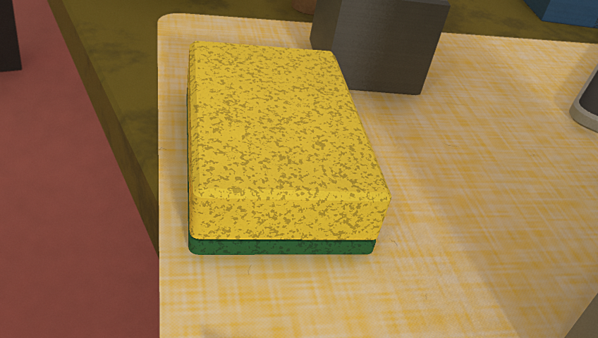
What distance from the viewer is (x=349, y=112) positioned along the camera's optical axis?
21.3cm

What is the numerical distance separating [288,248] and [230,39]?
5.86 inches

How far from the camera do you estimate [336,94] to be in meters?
0.222

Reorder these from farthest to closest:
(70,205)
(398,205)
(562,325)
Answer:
(70,205), (398,205), (562,325)

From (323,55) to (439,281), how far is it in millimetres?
105

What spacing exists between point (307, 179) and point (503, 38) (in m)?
0.235

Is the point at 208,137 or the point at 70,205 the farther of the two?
the point at 70,205

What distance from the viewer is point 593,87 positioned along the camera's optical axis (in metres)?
0.308

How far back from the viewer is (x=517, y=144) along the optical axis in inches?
10.51

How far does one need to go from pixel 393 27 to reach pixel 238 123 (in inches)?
4.00

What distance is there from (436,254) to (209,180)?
0.274ft

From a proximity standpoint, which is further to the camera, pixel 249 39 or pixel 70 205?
pixel 70 205

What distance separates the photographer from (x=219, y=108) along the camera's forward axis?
20.1cm

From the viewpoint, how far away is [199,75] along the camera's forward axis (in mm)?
216

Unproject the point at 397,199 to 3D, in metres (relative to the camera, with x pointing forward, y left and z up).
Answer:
(0.222, -0.037, -0.012)

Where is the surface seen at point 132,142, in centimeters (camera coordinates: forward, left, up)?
(22.5, 6.4, 1.0)

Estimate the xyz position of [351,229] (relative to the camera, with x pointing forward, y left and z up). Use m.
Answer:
(0.186, -0.017, -0.019)

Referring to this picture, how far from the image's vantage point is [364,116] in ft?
0.866

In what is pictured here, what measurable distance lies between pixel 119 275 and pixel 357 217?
46.33 inches

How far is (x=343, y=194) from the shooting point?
17.7 cm

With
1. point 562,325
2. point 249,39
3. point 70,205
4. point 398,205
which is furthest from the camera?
point 70,205

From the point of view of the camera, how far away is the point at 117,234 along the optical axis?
1.358m
